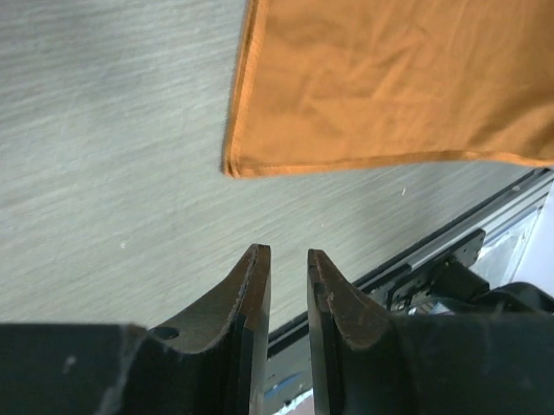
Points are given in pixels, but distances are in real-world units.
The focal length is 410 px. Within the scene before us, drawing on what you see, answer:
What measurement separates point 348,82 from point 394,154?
0.108 m

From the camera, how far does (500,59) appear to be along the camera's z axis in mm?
408

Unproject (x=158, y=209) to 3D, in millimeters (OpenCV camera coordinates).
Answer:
(-76, 1, 268)

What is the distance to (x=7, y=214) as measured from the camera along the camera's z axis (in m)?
0.217

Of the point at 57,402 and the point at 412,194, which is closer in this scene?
the point at 57,402

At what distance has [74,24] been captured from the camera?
0.630 ft

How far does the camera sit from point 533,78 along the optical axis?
44.0cm

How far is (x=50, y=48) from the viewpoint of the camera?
19.2 cm

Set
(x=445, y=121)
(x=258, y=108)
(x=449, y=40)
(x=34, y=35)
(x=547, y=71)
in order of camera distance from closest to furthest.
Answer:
1. (x=34, y=35)
2. (x=258, y=108)
3. (x=449, y=40)
4. (x=445, y=121)
5. (x=547, y=71)

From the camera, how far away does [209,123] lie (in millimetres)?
258

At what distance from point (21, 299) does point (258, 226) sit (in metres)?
0.162

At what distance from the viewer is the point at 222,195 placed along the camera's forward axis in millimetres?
293

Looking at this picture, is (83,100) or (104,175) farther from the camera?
(104,175)

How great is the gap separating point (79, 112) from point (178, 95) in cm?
5.3

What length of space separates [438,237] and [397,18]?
32.2cm

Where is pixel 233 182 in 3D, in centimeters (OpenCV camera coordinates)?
(-3.1, -1.7, 29.2)

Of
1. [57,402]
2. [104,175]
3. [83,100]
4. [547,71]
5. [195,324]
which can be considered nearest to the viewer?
[57,402]

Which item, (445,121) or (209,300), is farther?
(445,121)

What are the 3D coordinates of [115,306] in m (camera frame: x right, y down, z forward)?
(-0.110, 0.068, 0.287)

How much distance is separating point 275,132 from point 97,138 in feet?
0.386

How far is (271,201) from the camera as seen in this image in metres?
0.324

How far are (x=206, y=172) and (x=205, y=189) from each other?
0.042 feet

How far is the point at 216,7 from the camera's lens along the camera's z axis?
224 mm
